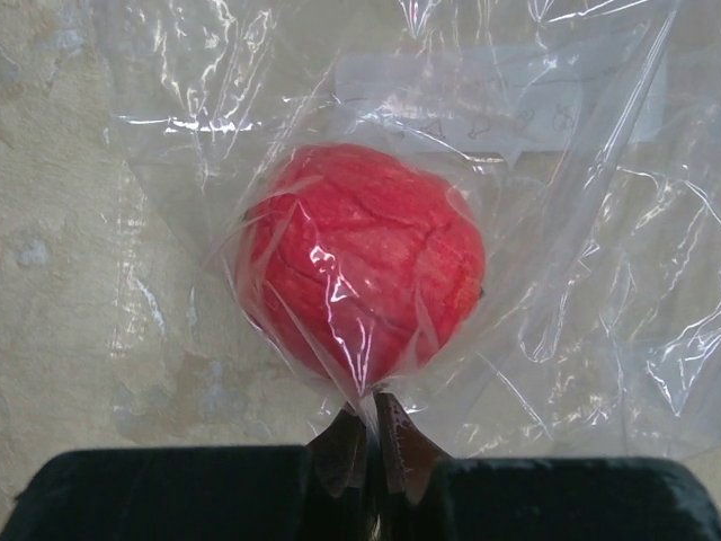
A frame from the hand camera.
Hey, is the hand aimed at the red crackled fake fruit to within about 0.021 metres? (Y/N)
Answer: N.
